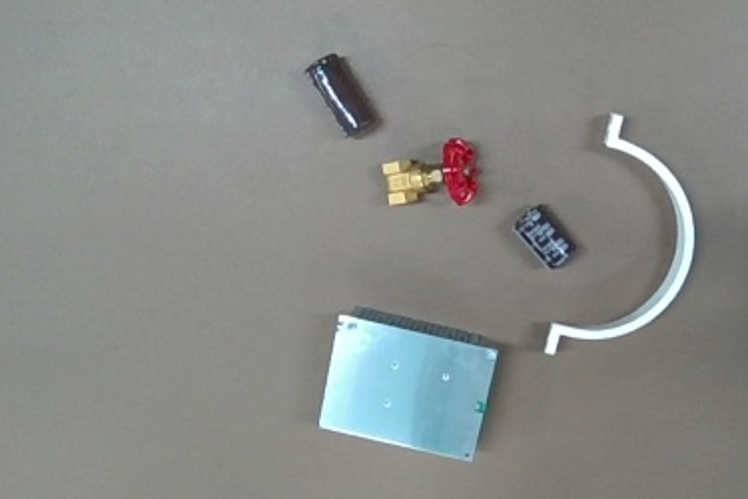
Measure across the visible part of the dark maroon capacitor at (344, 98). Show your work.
Real size ≈ 6.4 cm
Endpoints: (322, 60), (365, 132)
Apparent size = √((365 − 322)² + (132 − 60)²) = 84 px
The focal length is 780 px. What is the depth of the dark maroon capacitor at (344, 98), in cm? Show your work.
Distance = focal length × real size / apparent size = 780 × 6.4 / 84 = 59.4 cm
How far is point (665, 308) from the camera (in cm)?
62.0
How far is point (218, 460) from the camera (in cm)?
68.1
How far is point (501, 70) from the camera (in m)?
0.614
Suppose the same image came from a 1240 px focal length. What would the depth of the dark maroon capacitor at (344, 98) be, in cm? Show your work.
Distance = focal length × real size / apparent size = 1240 × 6.4 / 84 = 94.5 cm
